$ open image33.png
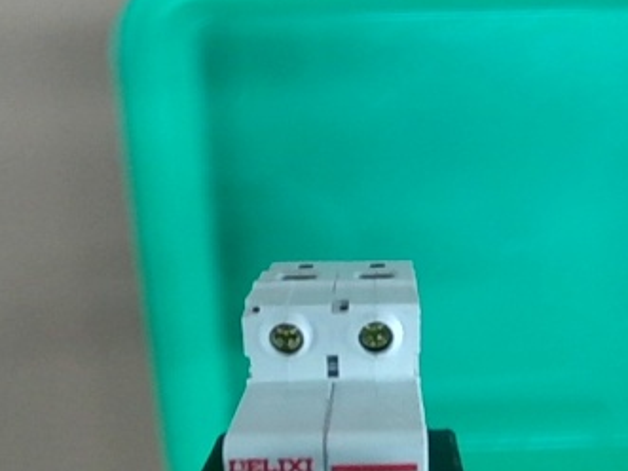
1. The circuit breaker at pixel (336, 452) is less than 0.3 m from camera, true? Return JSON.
{"estimate": true}
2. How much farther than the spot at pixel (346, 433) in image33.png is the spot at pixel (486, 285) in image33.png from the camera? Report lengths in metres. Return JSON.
{"estimate_m": 0.211}
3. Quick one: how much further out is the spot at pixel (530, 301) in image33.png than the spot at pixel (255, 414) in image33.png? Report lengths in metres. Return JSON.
{"estimate_m": 0.204}
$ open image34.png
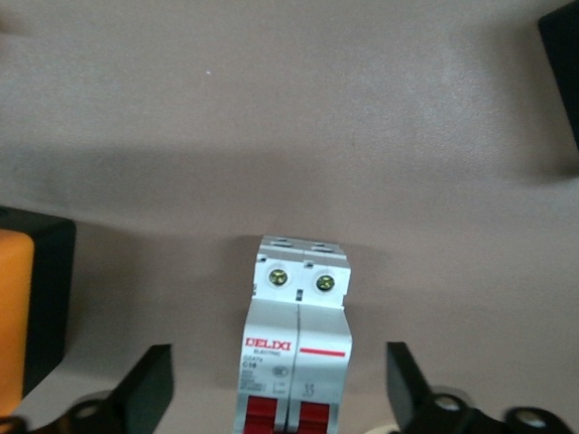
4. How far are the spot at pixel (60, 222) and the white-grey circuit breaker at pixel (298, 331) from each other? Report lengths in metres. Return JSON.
{"estimate_m": 0.123}
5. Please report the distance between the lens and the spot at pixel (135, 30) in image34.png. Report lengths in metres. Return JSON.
{"estimate_m": 0.170}
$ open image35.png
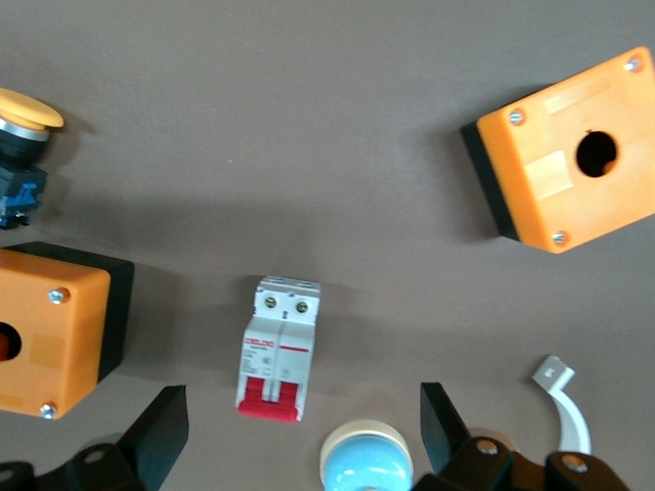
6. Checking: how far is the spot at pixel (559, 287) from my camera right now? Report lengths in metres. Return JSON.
{"estimate_m": 0.264}
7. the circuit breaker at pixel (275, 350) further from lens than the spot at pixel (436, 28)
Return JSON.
{"estimate": false}
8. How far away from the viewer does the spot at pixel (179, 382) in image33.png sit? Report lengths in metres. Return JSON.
{"estimate_m": 0.345}
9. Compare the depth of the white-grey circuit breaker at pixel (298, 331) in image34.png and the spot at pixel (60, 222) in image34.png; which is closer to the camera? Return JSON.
{"estimate": "white-grey circuit breaker at pixel (298, 331) in image34.png"}
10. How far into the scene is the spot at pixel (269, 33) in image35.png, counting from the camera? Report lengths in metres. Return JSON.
{"estimate_m": 0.240}
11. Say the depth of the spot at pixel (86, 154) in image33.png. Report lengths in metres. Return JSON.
{"estimate_m": 0.339}
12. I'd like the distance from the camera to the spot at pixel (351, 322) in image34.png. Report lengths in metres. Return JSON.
{"estimate_m": 0.195}
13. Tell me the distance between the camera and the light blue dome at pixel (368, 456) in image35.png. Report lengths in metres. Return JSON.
{"estimate_m": 0.255}
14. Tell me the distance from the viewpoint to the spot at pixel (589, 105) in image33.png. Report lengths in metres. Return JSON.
{"estimate_m": 0.313}
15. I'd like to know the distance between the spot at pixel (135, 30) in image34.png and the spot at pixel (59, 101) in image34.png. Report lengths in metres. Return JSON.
{"estimate_m": 0.047}
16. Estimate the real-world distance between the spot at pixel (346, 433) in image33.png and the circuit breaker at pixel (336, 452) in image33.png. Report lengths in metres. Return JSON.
{"estimate_m": 0.004}
